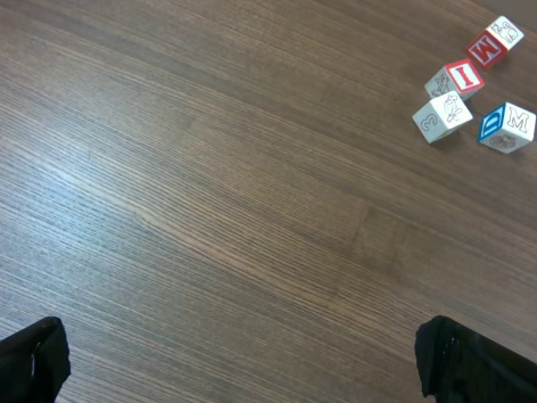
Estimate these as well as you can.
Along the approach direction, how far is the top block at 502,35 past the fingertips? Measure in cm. approx. 31.5 cm
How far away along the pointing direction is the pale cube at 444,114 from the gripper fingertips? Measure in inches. approx. 9.7 in
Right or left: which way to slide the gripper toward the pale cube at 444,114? right
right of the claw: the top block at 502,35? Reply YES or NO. YES
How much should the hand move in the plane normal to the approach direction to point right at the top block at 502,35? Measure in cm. 24.2 cm right / 6.5 cm up
